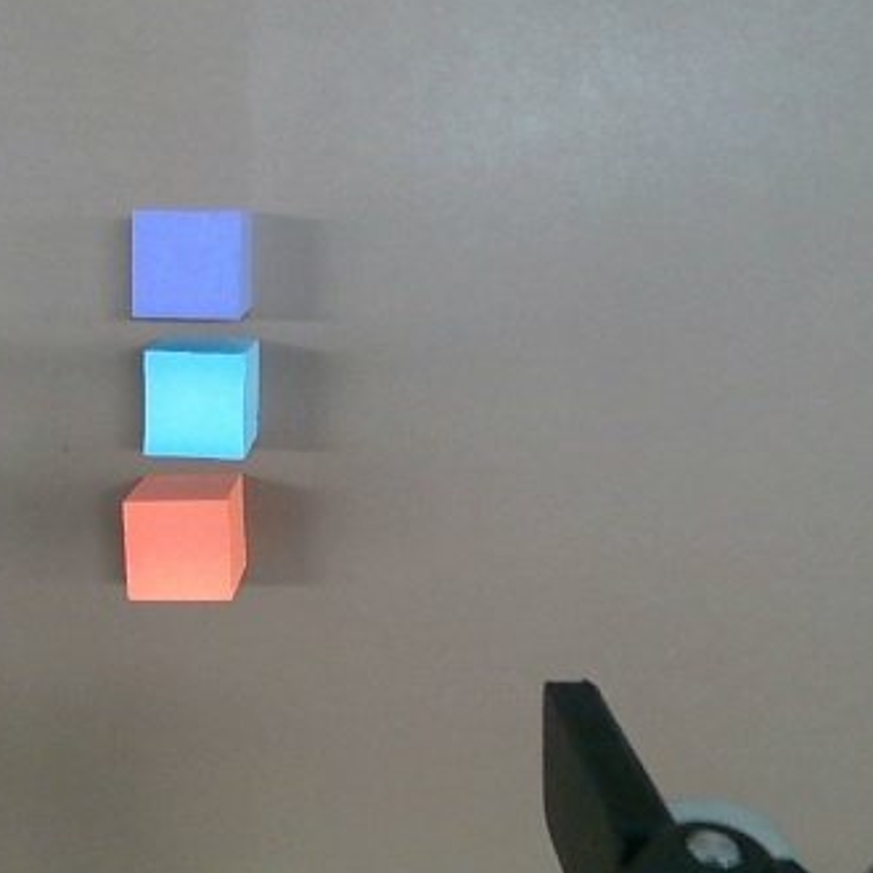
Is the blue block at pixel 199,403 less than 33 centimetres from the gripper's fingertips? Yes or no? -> no
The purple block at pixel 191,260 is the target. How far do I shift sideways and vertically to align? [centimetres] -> 5.2 centimetres to the left, then 5.0 centimetres up
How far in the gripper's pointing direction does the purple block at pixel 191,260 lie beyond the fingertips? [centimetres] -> 41.8 centimetres
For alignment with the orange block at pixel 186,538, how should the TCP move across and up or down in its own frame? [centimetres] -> 5.7 centimetres to the left, then 11.1 centimetres down
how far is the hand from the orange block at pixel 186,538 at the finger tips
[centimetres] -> 44.0 centimetres
